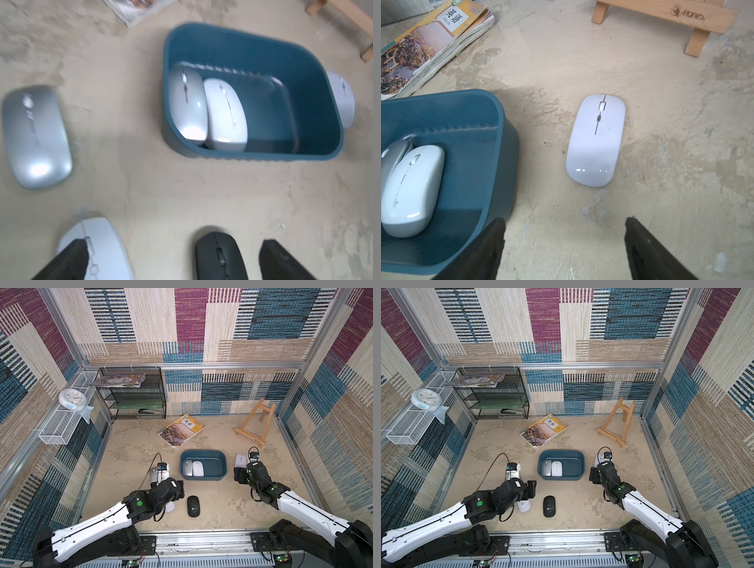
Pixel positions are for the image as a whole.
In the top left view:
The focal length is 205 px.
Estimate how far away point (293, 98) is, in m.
0.33
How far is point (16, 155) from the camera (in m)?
0.19
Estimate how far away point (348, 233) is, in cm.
29.9
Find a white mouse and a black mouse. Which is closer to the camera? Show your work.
White mouse: at (343, 97), depth ≈ 34.7 cm
Black mouse: at (221, 272), depth ≈ 21.2 cm
Comparison: 21.2 < 34.7
Closer: black mouse
